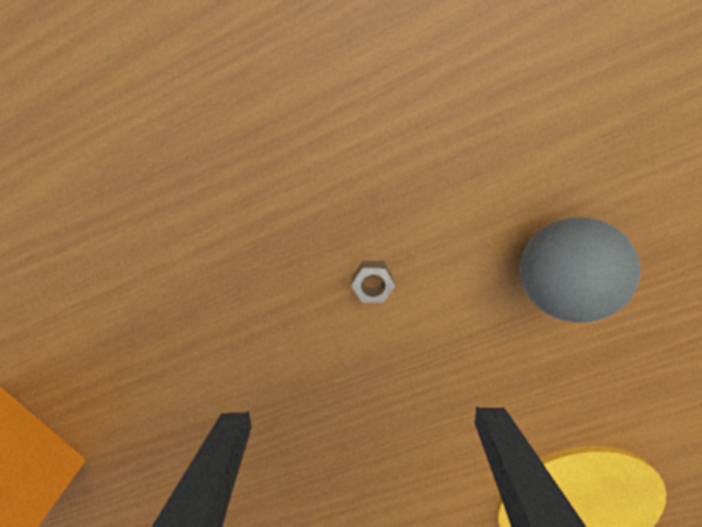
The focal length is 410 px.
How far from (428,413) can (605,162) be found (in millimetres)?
140

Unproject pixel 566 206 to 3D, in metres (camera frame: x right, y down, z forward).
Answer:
(0.088, -0.023, 0.167)

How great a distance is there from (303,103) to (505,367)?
0.15 metres

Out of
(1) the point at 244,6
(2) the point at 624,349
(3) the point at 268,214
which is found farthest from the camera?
(2) the point at 624,349

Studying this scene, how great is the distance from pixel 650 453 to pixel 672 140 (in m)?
0.17

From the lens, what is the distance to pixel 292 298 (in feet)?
0.61

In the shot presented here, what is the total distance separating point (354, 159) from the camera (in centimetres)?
16.1

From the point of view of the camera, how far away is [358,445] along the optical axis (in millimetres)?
221

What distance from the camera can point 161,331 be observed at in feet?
0.64

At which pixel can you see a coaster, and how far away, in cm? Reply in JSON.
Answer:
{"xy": [605, 486], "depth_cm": 22.5}

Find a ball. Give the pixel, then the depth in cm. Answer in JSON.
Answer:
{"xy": [580, 269], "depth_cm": 13.9}

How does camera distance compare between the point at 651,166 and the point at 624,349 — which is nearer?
the point at 651,166

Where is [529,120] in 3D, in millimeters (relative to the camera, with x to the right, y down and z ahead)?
(67, -54, 154)

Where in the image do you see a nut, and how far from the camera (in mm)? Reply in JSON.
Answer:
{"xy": [377, 291], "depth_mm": 179}

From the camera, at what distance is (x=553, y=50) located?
0.14 m

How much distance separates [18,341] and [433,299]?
0.648ft

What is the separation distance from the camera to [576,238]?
14.2 centimetres

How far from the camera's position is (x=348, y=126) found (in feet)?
0.51

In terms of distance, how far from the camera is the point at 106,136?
0.520 feet

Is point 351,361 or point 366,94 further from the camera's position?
point 351,361
